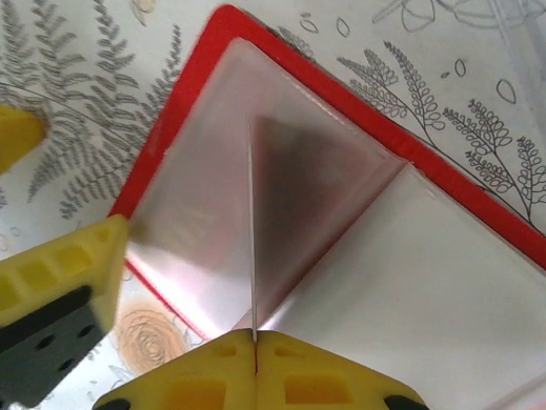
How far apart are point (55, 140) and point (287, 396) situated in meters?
0.154

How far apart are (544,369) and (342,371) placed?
0.080 m

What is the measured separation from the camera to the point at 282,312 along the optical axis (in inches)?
5.67

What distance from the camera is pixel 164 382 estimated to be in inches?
2.70

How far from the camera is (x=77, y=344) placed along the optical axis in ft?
0.431

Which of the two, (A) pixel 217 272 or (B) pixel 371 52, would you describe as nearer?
(B) pixel 371 52

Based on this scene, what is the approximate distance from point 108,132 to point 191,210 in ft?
0.161

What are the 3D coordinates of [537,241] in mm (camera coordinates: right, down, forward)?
(71, 10, 113)

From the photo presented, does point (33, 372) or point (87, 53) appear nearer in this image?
point (33, 372)

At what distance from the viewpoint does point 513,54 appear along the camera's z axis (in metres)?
0.107

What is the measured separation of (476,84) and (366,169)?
0.036m

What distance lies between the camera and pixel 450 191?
0.118 m

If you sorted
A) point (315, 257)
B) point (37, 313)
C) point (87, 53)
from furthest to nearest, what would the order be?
point (87, 53), point (315, 257), point (37, 313)

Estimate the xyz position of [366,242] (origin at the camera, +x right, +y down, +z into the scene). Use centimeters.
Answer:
(2.8, 1.1, 12.6)

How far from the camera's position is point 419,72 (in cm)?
11.6

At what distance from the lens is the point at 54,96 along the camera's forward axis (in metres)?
0.167

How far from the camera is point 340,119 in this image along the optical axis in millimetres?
122

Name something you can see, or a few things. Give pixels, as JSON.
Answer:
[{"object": "pale clear pocket", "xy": [459, 290]}]
